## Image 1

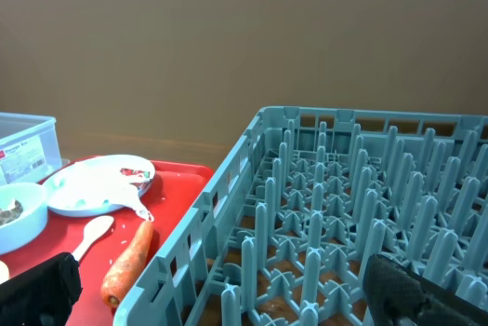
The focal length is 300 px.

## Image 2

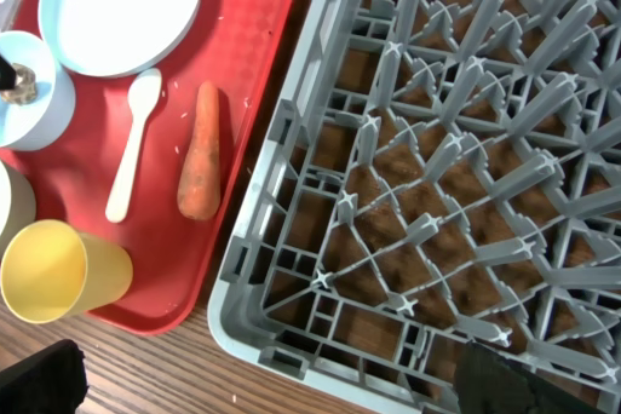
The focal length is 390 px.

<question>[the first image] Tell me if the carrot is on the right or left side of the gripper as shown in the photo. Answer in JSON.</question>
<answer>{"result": "left"}</answer>
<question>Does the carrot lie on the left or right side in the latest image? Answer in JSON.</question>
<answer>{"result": "left"}</answer>
